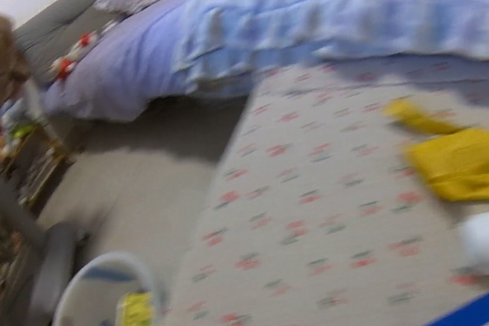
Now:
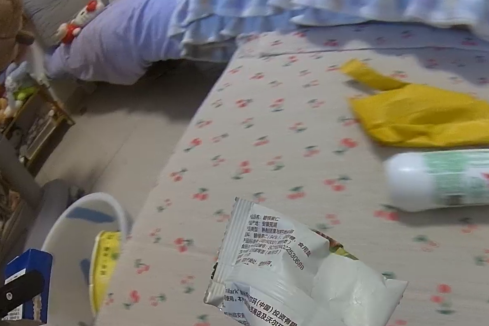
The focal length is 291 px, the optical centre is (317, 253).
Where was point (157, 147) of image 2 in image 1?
[164, 188]
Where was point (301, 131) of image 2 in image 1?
[353, 185]
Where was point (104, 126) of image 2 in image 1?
[106, 166]
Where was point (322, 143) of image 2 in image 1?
[380, 199]
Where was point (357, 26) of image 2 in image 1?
[386, 58]
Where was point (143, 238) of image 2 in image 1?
[183, 313]
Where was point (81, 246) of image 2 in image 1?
[101, 310]
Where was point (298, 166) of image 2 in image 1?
[359, 228]
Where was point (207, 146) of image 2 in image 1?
[244, 202]
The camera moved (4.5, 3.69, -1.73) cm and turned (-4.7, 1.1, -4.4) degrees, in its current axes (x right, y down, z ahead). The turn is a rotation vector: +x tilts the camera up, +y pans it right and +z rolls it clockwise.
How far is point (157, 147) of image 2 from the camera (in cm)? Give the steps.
Match in image 1: (164, 188)
Lens distortion: too large to triangulate
Depth by eye ≈ 81.4 cm
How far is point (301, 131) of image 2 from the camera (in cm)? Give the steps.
Match in image 1: (353, 185)
Lens distortion: too large to triangulate
Depth by eye ≈ 24.6 cm
